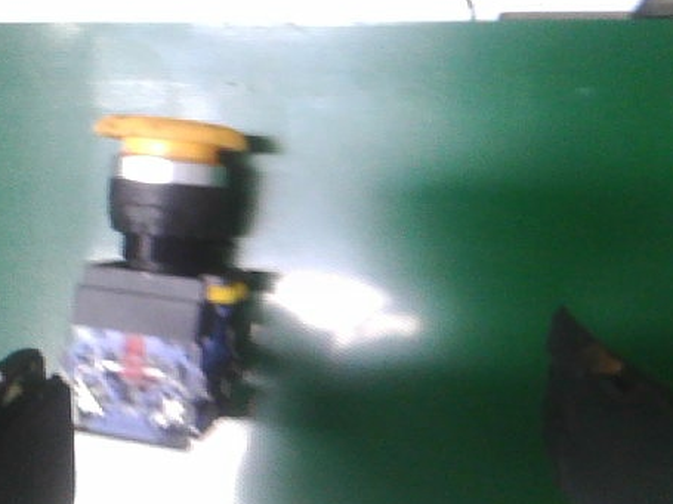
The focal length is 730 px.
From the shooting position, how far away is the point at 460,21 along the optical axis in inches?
7.25

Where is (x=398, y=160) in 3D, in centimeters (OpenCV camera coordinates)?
(1.6, -2.3, 18.6)

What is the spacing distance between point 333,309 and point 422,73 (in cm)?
6.4

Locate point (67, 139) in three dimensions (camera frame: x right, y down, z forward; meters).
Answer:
(-0.074, -0.031, 0.196)

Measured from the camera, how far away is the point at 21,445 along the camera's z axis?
99 millimetres

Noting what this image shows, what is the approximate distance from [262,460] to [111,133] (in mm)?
90

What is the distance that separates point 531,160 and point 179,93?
0.093 meters

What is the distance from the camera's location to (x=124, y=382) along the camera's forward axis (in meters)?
0.154

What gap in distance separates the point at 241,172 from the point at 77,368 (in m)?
0.065

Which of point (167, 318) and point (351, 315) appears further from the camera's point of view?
point (351, 315)

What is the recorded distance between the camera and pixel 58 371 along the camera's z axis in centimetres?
19.6

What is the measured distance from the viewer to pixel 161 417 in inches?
6.02

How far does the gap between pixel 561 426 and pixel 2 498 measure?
79mm

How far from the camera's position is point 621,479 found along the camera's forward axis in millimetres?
97

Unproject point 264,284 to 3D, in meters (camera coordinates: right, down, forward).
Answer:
(-0.019, 0.008, 0.189)

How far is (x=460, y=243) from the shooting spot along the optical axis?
184 mm

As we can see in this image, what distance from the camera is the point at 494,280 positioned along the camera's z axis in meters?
0.183

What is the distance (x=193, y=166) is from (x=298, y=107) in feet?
0.132

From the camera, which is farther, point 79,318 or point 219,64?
point 219,64

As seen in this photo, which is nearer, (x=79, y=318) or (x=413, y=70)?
(x=79, y=318)

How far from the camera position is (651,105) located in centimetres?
17.9
